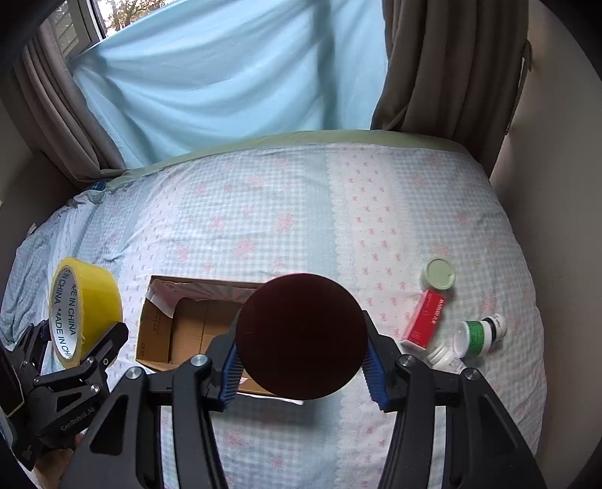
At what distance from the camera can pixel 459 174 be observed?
50.5 centimetres

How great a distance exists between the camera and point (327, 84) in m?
0.665

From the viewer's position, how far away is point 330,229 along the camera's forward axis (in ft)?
1.579

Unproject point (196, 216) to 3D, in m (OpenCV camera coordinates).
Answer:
(-0.271, -0.109, 0.551)

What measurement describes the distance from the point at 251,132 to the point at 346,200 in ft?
2.016

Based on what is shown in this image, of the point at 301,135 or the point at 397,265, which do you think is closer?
the point at 397,265

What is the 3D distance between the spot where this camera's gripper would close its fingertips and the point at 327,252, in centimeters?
33.6

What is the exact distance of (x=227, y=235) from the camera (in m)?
0.508

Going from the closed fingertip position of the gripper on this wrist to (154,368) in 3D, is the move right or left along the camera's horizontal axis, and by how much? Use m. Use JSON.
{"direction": "left", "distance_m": 0.243}

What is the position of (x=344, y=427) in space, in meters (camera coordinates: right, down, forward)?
(0.073, 0.286, 0.307)

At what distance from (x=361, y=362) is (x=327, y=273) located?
355 millimetres

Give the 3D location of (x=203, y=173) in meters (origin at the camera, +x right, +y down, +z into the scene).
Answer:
(-0.296, -0.255, 0.623)

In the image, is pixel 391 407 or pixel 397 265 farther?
pixel 397 265

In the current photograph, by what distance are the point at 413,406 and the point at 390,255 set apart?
1.366 ft

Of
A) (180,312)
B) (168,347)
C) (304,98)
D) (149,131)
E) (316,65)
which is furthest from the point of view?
(149,131)

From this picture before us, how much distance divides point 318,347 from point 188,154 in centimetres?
83.1

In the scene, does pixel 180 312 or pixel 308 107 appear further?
pixel 308 107

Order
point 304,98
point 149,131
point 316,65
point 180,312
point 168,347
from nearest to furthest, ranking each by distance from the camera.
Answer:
point 168,347
point 180,312
point 316,65
point 304,98
point 149,131

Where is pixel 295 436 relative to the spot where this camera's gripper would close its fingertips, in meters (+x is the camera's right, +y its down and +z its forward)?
(-0.012, 0.269, 0.180)

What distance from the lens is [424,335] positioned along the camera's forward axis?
0.329m

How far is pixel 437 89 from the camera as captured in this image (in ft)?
1.468

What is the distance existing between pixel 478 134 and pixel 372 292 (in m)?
0.715

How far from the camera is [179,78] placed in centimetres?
59.0

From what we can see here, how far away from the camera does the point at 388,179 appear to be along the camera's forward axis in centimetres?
52.1

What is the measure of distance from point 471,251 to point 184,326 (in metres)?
0.636

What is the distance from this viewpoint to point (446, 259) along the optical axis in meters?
0.376

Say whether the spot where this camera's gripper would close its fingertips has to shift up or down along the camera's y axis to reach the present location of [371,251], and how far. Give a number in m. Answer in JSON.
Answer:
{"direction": "up", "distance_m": 0.049}
